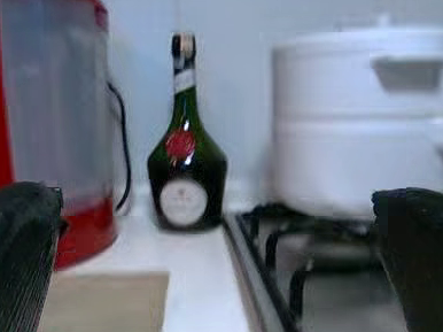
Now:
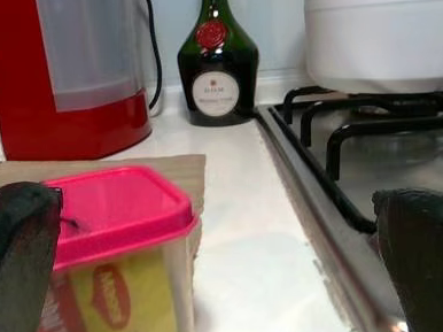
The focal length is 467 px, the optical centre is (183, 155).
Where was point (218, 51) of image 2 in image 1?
[187, 161]
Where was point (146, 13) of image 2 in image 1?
[118, 114]
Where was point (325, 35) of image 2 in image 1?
[290, 156]
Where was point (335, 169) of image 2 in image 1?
[297, 308]
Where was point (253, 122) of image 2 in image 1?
[219, 230]
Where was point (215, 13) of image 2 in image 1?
[185, 125]
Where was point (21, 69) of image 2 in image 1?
out of view
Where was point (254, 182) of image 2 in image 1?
[216, 312]
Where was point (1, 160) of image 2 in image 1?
out of view
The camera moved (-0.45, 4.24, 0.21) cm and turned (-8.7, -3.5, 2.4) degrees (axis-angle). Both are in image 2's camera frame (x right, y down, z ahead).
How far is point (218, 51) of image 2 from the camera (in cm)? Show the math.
In image 1: (187, 161)
Lens distortion: small
Corrected for the turn = (187, 161) rotated by (8.7, 3.5, -2.4) degrees = (215, 89)
Parallax in y = 89 − 51 = 38 px
Pixels from centre = 89 − 155 = -66 px
Depth = (focal length × move down − pixels from centre × move ahead) ÷ parallax = (467 × 4.24 − (-66) × 0.21) ÷ 38 = (1980.08 − (-13.86)) ÷ 38 = 1993.94 ÷ 38 = 52.5 cm
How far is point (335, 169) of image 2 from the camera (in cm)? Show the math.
In image 1: (297, 308)
Lens distortion: small
Corrected for the turn = (297, 308) rotated by (8.7, 3.5, -2.4) degrees = (328, 229)
Parallax in y = 229 − 169 = 60 px
Pixels from centre = 229 − 155 = 74 px
Depth = (focal length × move down − pixels from centre × move ahead) ÷ parallax = (467 × 4.24 − 74 × 0.21) ÷ 60 = (1980.08 − 15.54) ÷ 60 = 1964.54 ÷ 60 = 32.7 cm
